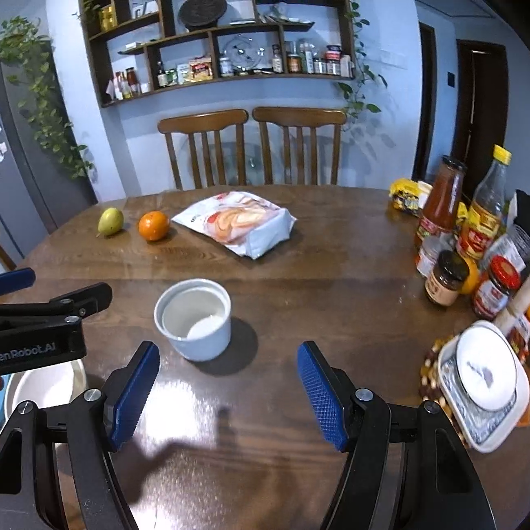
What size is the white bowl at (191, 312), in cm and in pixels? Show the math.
True span ≈ 9.4 cm
Edge pixels: (192, 279), (192, 360)
Span in the image = 360 − 279 = 81 px
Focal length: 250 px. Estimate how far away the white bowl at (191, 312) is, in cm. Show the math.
Depth = focal length × true span ÷ span in the image = 250 × 9.4 ÷ 81 = 29.0 cm
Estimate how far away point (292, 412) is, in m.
0.230
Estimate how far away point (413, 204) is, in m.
0.427
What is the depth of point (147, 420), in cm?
23.7
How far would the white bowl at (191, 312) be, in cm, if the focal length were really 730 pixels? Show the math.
Depth = focal length × true span ÷ span in the image = 730 × 9.4 ÷ 81 = 84.7 cm
